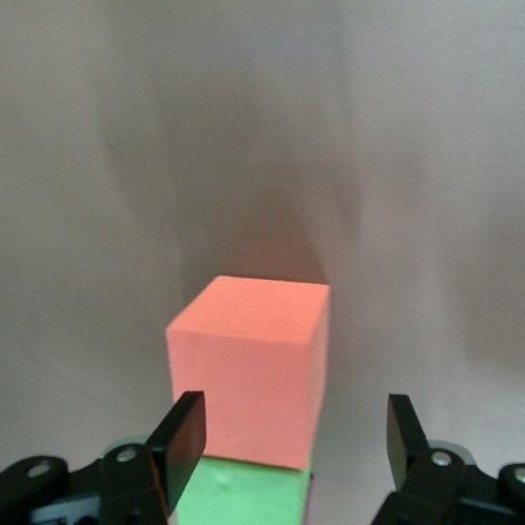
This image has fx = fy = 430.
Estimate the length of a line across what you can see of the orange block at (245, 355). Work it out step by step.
True size ~ 8.3 cm
Edge pixels: (237, 459), (252, 279)
Size in the image = sqrt((252 - 237)**2 + (459 - 279)**2) = 181 px
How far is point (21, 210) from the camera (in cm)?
24.1
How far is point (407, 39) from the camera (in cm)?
17.6
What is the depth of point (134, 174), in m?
0.220
